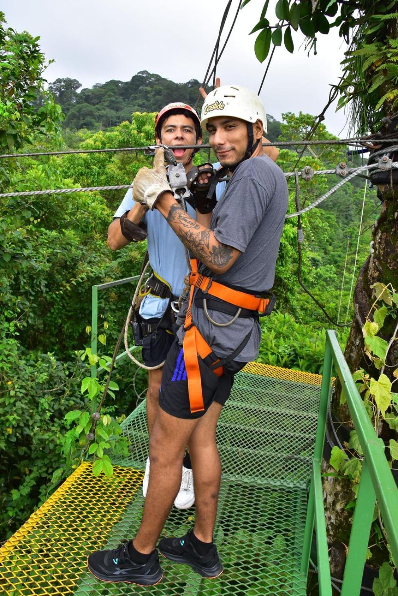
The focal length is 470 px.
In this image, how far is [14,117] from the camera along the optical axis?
3.73 m

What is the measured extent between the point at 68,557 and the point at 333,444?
1.28 m

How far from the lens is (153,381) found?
234 centimetres

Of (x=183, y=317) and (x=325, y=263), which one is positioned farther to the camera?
(x=325, y=263)

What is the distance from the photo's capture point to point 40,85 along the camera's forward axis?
427 cm

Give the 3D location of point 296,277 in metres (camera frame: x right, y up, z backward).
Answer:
(2.36, 0.50, -11.55)

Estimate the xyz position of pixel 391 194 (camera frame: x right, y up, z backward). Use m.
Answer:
(0.87, 0.47, -2.13)

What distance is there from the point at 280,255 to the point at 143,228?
8.60m

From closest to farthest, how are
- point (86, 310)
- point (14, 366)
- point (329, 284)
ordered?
point (14, 366)
point (86, 310)
point (329, 284)

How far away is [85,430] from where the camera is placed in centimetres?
271

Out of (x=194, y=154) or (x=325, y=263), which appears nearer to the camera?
(x=194, y=154)

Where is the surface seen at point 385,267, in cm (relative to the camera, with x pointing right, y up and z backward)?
(83, 14, -212)

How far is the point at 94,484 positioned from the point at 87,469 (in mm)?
134

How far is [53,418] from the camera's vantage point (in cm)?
525

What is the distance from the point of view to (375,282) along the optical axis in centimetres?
213

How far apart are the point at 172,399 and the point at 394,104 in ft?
5.35

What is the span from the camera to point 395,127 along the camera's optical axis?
2148mm

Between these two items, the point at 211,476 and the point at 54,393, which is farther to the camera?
the point at 54,393

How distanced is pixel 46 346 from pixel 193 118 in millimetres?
5922

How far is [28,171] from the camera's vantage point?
525cm

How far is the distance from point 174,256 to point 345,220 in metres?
24.0

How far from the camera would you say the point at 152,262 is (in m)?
2.32

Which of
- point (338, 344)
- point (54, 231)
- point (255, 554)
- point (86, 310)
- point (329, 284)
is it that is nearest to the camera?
point (338, 344)
